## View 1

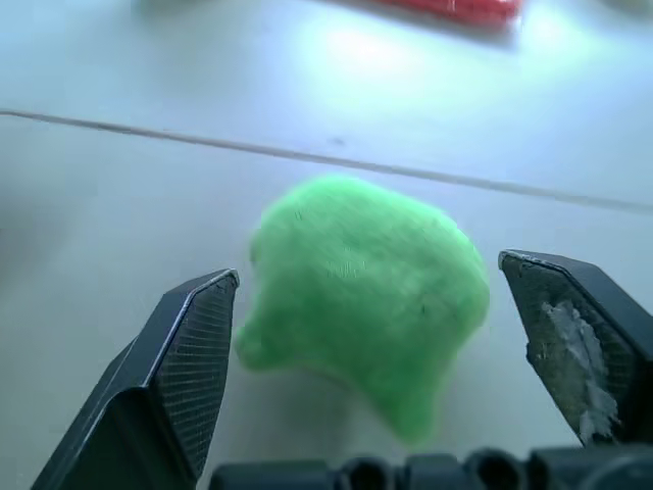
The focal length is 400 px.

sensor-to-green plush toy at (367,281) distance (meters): 0.111
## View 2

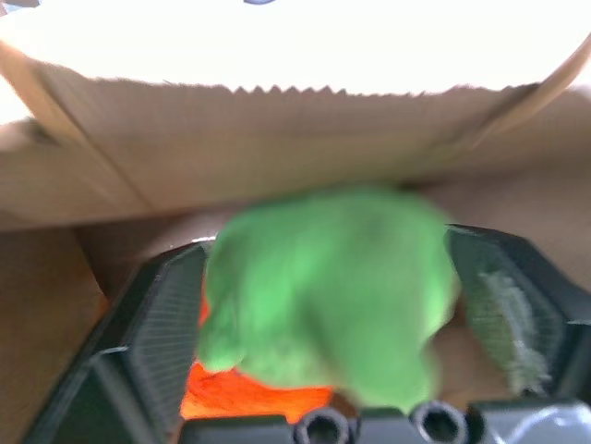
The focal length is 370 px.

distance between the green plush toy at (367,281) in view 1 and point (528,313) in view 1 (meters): 0.040
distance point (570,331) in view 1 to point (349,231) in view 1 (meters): 0.064
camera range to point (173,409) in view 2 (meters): 0.074
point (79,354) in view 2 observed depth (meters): 0.062
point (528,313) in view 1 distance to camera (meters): 0.091
